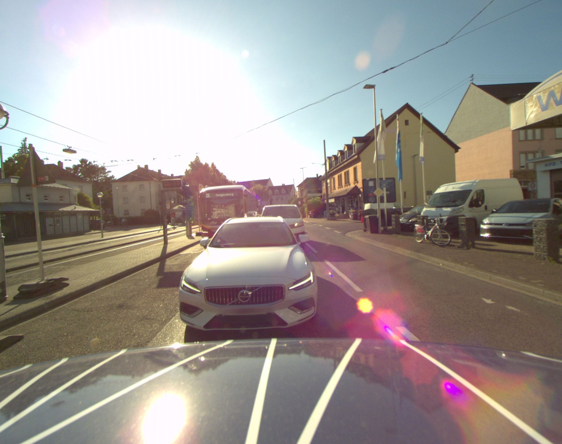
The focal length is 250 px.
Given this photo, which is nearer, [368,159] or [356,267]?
[356,267]

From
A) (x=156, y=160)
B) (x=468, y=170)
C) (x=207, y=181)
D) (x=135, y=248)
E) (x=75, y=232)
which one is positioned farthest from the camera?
(x=207, y=181)

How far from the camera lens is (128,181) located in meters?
57.2

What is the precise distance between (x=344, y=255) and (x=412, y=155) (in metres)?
25.3

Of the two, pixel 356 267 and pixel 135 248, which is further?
pixel 135 248

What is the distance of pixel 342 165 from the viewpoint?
34.4m

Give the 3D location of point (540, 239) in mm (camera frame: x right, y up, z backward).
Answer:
(6146, -407, -6133)

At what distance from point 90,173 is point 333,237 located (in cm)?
8939

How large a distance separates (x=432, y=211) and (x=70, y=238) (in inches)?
1148

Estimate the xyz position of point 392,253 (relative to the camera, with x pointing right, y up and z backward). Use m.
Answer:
(4.12, -1.17, -9.49)

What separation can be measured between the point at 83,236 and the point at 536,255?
104ft

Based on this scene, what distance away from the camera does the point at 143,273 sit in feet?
24.6

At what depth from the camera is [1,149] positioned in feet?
96.4

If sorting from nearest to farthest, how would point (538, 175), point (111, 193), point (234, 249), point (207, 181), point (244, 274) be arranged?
1. point (244, 274)
2. point (234, 249)
3. point (538, 175)
4. point (207, 181)
5. point (111, 193)

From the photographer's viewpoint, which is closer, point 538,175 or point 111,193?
point 538,175

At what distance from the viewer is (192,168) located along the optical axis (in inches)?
2209

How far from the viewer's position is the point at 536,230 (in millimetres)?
6167

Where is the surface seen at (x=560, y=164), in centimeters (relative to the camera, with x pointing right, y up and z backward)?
(1730, 358, -1590)

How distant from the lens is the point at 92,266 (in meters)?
9.17

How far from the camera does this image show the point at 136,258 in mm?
9560

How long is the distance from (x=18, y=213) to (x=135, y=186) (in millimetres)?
38293

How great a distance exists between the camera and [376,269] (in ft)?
23.1

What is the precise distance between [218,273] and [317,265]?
4.69 metres
